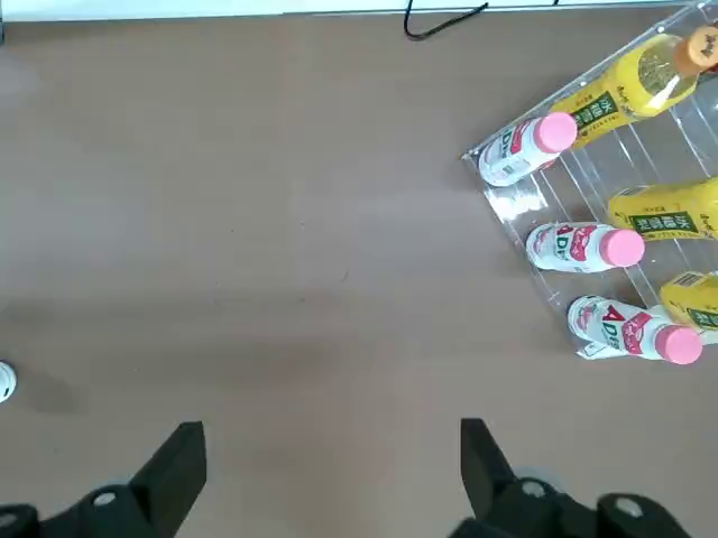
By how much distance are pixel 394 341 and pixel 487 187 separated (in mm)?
266

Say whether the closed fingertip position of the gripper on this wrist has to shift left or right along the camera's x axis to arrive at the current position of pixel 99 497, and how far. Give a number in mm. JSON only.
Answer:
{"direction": "left", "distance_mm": 50}

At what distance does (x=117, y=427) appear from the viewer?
663 mm

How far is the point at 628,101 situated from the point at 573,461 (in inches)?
21.01

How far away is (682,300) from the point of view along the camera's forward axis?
19.96 inches

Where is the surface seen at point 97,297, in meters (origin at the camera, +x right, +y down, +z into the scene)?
(-0.396, 0.040, 0.649)

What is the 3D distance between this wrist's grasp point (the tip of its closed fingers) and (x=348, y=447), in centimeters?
55.4

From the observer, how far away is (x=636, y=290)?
2.107 ft

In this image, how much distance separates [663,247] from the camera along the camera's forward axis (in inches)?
24.88

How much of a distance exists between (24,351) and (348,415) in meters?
0.50

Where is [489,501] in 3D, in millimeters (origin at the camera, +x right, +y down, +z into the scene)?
(31, 56, 105)

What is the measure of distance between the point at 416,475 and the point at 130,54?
76.3 centimetres

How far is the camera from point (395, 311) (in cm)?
65.2

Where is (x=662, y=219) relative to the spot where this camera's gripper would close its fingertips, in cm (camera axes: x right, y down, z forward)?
(32.0, -10.8, 28.9)

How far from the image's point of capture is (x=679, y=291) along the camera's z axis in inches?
20.18

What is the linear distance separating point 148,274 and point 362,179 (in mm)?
349

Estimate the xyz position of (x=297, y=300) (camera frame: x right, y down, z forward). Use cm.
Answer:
(-9.4, 4.5, 65.0)

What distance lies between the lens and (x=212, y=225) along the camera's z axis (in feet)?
2.11

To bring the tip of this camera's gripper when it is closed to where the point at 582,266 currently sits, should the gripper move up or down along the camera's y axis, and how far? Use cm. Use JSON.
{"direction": "up", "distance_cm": 6.0}

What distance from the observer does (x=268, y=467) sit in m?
0.67

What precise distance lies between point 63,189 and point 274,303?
13.98 inches

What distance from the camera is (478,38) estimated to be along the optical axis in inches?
24.65
